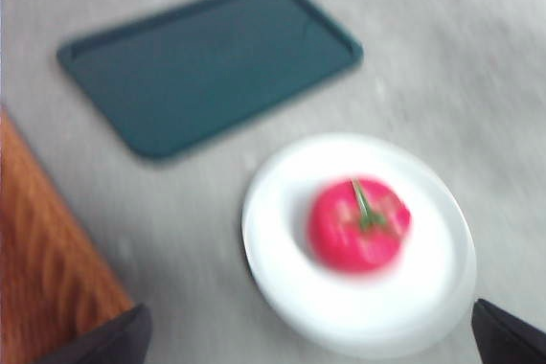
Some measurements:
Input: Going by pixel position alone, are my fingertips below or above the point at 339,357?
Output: above
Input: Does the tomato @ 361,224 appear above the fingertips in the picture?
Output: yes
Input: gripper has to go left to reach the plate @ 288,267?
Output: yes
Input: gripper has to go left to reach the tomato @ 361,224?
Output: no
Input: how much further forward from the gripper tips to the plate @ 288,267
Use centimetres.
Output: around 19.4 centimetres
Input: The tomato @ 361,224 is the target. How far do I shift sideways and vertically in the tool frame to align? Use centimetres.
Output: right by 3.3 centimetres, down by 4.6 centimetres
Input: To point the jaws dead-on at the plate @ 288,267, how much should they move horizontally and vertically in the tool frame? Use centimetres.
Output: left by 2.0 centimetres, down by 8.9 centimetres
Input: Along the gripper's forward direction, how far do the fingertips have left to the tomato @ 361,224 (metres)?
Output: around 0.178 metres
